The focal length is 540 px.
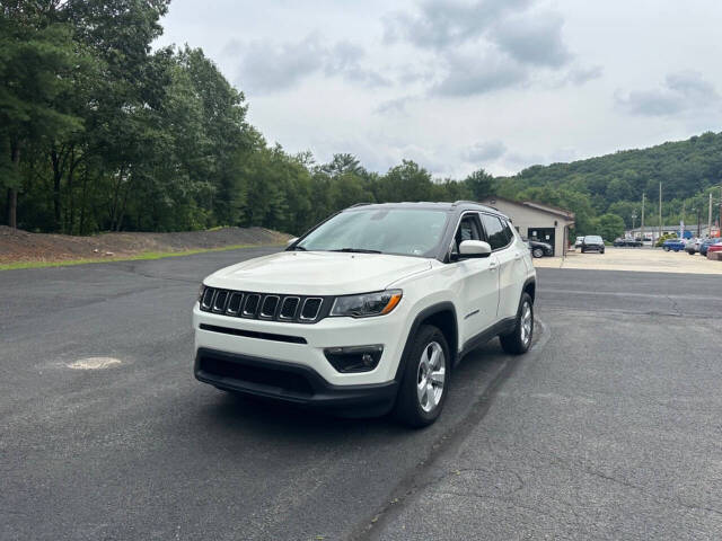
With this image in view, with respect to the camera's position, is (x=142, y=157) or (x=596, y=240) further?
(x=596, y=240)

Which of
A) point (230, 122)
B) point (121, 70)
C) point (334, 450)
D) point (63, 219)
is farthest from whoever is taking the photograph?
point (230, 122)

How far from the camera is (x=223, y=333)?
389 cm

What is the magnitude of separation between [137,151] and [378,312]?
32.2m

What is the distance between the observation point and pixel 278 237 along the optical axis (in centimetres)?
5797

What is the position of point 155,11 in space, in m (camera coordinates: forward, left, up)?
(31.41, 11.93, 15.01)

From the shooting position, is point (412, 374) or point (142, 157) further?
point (142, 157)

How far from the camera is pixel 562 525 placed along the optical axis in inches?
113

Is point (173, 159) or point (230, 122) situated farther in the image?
point (230, 122)

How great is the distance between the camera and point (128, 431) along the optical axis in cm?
410

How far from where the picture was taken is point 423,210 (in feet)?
17.7

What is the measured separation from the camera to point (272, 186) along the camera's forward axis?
61.4 meters

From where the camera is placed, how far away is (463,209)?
17.8 feet

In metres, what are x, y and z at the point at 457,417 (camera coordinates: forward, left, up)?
(4.51, -0.80, -1.22)

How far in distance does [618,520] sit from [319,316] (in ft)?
6.82

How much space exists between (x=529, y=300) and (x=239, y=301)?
4.46 metres

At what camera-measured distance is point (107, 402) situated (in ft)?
15.5

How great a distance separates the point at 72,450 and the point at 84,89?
99.3ft

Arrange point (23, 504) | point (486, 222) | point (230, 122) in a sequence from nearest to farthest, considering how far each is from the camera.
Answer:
point (23, 504) < point (486, 222) < point (230, 122)

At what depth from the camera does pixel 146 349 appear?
22.3ft

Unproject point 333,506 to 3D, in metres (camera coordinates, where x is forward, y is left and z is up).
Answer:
(3.03, 0.15, -1.32)

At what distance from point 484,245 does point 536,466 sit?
6.15 ft

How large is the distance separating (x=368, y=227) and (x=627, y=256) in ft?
144
